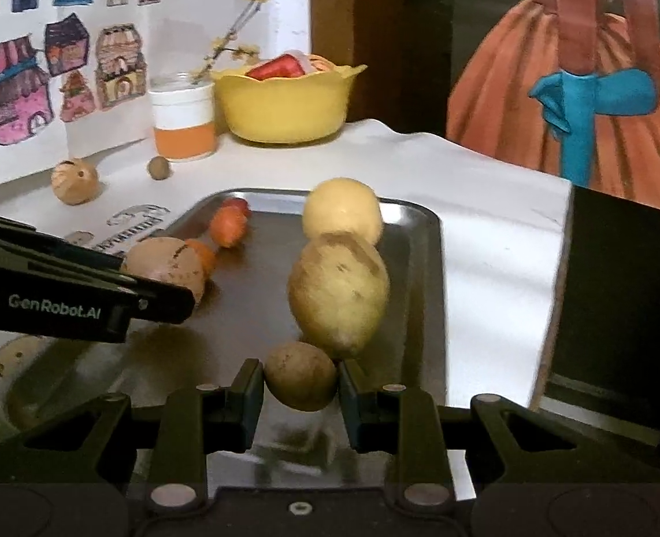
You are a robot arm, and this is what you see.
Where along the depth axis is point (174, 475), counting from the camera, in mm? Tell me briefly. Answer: Point (174, 475) is at a depth of 59 millimetres.
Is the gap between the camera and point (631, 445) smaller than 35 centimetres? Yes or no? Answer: No.
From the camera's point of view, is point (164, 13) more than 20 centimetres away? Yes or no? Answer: Yes.
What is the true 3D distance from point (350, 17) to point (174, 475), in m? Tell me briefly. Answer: A string stretched from point (350, 17) to point (174, 475) would measure 0.683 metres.
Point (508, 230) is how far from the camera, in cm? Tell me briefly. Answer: The range from the camera to point (508, 230) is 34.0 centimetres.
